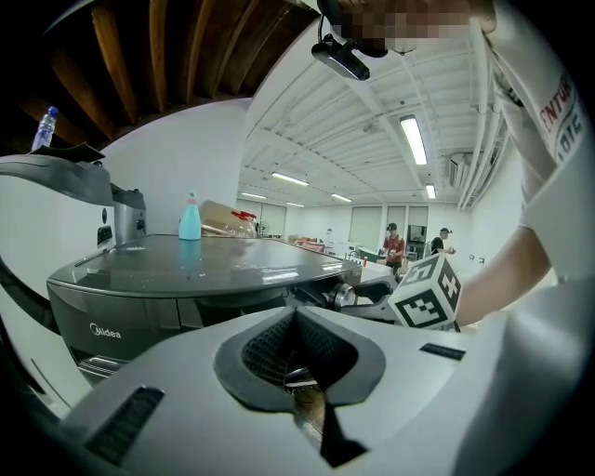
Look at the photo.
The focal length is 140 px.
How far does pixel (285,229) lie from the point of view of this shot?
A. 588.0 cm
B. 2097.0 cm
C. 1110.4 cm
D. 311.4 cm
A

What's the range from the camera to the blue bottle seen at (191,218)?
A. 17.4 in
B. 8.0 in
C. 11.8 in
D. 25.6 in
A

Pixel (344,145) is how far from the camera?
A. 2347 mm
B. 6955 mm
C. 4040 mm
A

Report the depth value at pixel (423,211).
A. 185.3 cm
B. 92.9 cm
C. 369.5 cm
C

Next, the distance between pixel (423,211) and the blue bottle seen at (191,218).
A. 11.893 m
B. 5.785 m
B

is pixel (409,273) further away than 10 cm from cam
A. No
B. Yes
B

